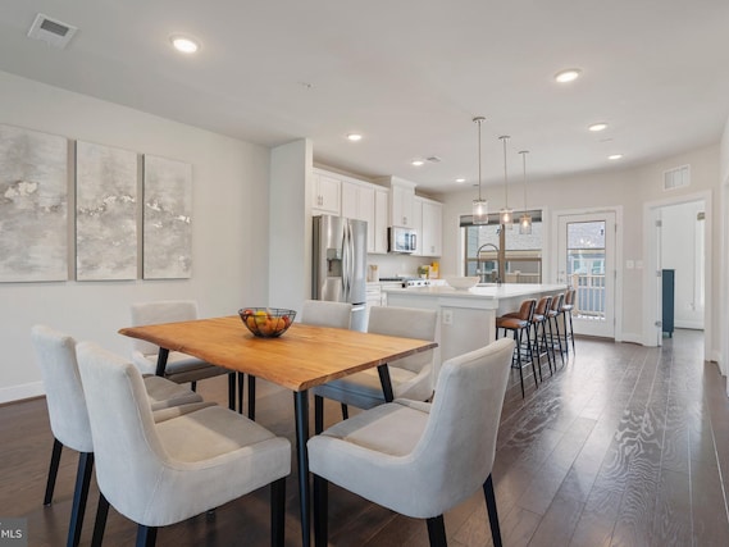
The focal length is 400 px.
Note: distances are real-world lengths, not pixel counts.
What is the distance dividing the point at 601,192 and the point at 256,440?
6.46m

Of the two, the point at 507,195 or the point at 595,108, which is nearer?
the point at 595,108

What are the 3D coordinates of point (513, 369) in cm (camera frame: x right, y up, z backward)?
(156, -101, -431)

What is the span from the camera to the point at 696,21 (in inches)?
95.5

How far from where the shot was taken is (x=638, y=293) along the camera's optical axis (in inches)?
232

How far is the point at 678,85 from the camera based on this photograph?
326cm

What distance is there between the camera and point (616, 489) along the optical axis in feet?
6.64

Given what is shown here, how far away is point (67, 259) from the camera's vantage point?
3244 millimetres

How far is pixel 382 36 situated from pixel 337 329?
1841 mm

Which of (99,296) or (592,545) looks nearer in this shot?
(592,545)

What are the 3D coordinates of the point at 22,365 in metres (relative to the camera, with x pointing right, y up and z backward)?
(-2.71, -0.73, -3.07)

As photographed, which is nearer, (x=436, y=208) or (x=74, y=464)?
(x=74, y=464)

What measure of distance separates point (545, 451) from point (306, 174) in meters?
3.49

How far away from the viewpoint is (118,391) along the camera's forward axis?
104 cm

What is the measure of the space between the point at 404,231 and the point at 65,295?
4624 millimetres

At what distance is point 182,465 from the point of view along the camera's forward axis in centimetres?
113

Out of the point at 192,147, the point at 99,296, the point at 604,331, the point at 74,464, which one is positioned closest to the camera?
the point at 74,464

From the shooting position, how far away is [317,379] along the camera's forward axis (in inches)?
51.1

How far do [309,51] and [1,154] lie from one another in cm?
242

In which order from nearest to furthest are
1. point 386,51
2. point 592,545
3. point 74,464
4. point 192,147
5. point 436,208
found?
1. point 592,545
2. point 74,464
3. point 386,51
4. point 192,147
5. point 436,208

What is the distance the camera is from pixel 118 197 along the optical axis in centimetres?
352

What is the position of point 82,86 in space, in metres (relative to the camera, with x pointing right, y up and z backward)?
(-2.29, 1.52, -3.16)

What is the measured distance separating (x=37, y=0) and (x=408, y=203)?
5206 millimetres
